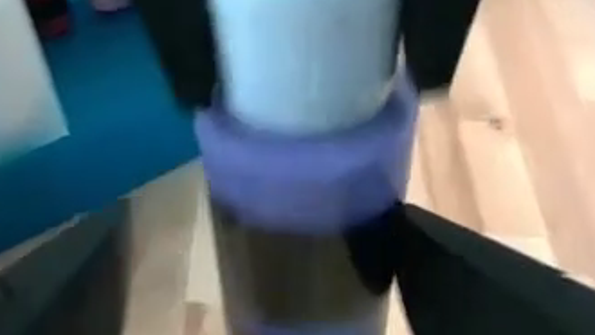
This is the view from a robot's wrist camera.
- Find the depth of the purple bottle at pixel (309, 153). Use mm. Format: JSON
- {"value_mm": 75}
- Estimate how far from the lens point (292, 330) is. Use mm. Format: JSON
- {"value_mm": 101}
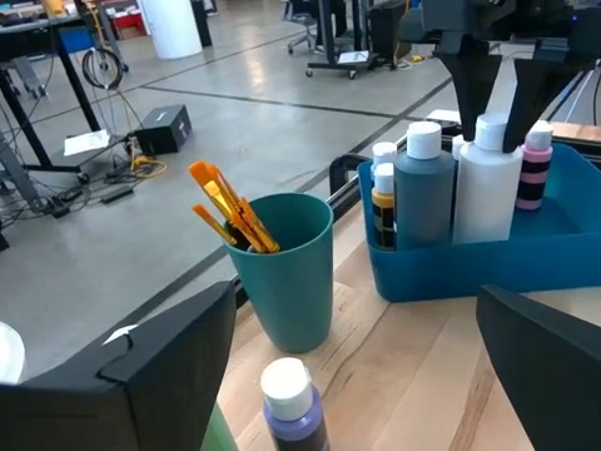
- Find the depth of the cup at pixel (288, 268). Use mm. Format: JSON
- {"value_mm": 285}
- Estimate how far from the lens point (570, 393) is. Use mm. Format: JSON
- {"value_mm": 70}
